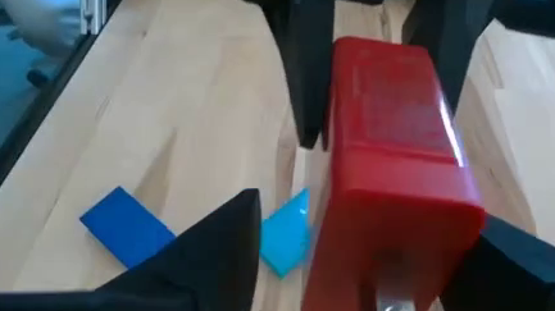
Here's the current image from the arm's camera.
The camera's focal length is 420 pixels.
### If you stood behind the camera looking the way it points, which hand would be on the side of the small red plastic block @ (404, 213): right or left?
right

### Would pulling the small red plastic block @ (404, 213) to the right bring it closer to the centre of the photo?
no

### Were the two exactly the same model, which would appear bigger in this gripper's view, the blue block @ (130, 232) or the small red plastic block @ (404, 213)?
the small red plastic block

